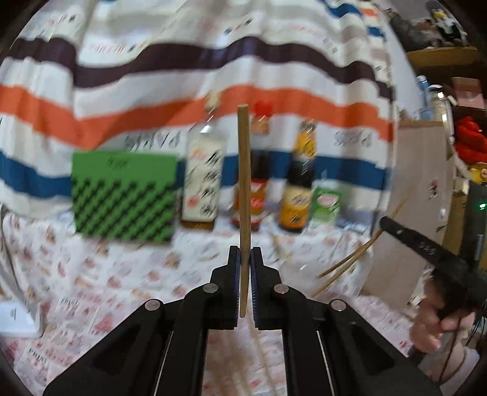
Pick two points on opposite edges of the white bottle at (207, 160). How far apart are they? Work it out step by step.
True size ≈ 6.3 cm
Opposite edges: (186, 158), (222, 162)
Apparent size = √((222 - 186)² + (162 - 158)²) = 36 px
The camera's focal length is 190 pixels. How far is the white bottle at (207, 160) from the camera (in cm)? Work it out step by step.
Distance = focal length × true size / apparent size = 190 × 6.3 / 36 = 33.2 cm
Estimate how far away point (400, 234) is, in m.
0.16
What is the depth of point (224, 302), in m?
0.07
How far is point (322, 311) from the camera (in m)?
0.07
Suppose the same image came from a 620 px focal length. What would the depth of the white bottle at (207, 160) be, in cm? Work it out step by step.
Distance = focal length × true size / apparent size = 620 × 6.3 / 36 = 108.5 cm
